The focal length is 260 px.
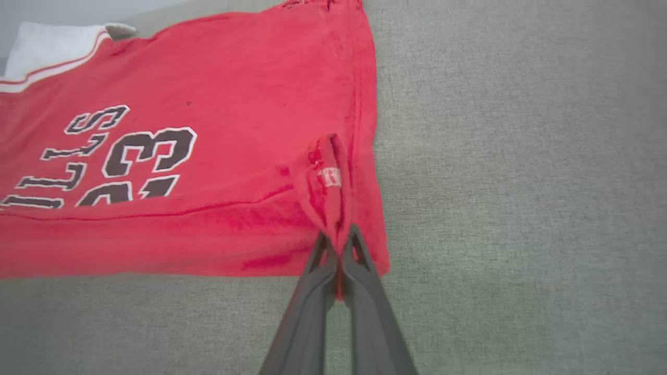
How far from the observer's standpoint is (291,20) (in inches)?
9.30

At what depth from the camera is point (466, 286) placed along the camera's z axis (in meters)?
0.149

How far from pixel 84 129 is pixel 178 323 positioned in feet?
0.638

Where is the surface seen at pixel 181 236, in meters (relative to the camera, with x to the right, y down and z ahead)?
(-0.101, 0.033, 0.170)

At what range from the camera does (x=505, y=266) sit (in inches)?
5.86

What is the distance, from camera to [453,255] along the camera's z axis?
15.5 centimetres

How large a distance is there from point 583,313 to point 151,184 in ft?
0.946

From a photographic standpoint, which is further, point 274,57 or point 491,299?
point 274,57

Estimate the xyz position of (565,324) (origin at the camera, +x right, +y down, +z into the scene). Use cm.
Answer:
(12.8, 7.5, 13.6)

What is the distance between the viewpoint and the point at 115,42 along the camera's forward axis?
26.5 cm

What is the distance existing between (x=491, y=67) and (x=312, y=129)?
0.150 metres

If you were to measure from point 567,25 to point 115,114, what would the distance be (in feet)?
1.332

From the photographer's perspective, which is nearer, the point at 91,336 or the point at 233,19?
the point at 91,336

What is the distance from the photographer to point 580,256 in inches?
5.69

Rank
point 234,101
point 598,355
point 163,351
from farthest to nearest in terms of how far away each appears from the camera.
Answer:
point 234,101
point 163,351
point 598,355

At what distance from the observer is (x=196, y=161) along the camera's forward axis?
192 mm

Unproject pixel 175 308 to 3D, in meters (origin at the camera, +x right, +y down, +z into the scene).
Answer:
(-0.108, 0.084, 0.175)

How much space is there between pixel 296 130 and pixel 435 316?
14.9 cm

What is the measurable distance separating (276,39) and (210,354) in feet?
0.823

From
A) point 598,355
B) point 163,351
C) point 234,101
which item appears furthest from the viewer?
point 234,101

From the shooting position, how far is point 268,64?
0.219 metres

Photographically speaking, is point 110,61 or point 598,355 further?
point 110,61
